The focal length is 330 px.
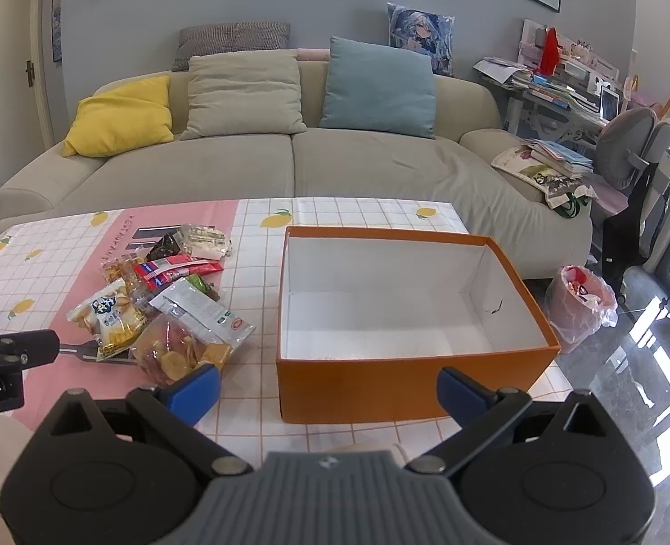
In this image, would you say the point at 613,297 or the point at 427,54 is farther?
the point at 427,54

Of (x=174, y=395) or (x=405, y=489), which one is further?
(x=174, y=395)

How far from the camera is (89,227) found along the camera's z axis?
60.6cm

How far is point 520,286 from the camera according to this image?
1.215 ft

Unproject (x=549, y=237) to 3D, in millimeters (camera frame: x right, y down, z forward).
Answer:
(658, -116, 884)

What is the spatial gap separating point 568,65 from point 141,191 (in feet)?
6.120

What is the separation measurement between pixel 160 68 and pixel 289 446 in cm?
161.2

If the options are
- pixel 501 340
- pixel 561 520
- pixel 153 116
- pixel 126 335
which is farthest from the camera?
pixel 153 116

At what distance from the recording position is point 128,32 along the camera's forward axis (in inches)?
40.84

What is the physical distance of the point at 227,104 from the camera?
3.361 ft

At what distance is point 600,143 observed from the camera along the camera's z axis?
2.883 feet

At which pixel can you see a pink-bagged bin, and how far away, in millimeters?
(579, 299), 771 millimeters

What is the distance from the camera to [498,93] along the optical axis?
1350 mm

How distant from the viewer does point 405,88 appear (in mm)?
1137

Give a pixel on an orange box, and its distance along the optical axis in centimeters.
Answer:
(402, 389), 30.0 centimeters

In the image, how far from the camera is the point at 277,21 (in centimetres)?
115.2

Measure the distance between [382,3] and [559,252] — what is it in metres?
1.266

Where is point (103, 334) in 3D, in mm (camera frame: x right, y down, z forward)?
(-284, 72, 337)

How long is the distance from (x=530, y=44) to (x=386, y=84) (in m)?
0.911
